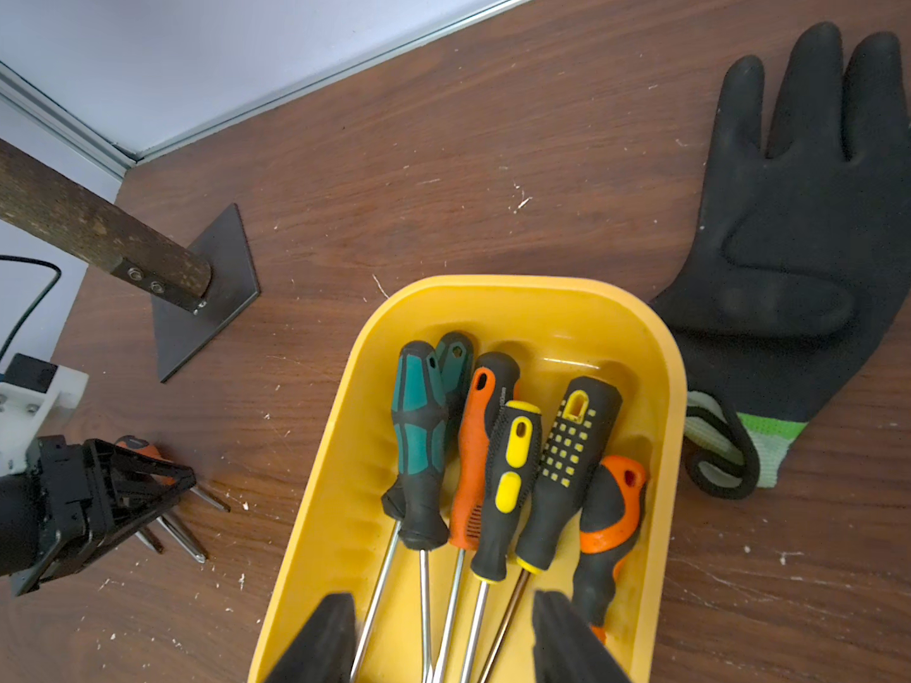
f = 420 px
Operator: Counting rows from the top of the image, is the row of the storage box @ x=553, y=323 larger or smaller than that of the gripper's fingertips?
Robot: Smaller
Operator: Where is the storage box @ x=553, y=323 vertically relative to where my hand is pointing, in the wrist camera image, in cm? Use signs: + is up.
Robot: +1.3
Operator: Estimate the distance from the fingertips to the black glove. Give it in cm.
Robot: 23.0
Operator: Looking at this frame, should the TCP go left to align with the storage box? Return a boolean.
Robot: False
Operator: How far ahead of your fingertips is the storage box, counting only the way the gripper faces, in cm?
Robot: 14.7
